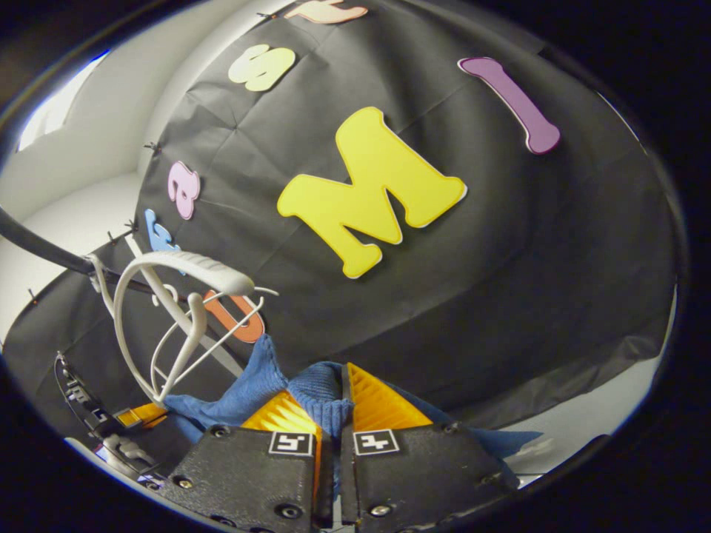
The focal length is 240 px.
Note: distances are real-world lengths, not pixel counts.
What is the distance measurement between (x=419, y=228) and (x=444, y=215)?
0.058 meters

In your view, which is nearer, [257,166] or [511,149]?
[511,149]

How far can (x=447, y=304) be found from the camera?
19.86 inches

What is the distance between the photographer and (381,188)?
444 mm

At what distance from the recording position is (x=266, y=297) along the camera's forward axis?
0.663m

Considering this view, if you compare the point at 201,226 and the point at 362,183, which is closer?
the point at 362,183

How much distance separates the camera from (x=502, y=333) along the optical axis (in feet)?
1.663

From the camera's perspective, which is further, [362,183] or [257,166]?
[257,166]

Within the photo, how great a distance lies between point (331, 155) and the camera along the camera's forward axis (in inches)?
17.97

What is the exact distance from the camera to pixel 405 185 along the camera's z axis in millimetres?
428

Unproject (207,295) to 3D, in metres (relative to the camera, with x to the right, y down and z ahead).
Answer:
(-0.570, 0.123, 0.781)

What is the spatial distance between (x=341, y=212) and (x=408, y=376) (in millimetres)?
558

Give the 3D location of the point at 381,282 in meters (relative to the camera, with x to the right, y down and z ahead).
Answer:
(0.058, 0.040, 0.528)

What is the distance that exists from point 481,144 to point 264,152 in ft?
1.653

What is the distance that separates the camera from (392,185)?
1.428 ft

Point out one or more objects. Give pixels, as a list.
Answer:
- garment (247, 381)

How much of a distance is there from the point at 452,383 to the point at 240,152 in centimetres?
100.7

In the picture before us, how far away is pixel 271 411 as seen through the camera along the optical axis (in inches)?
3.18
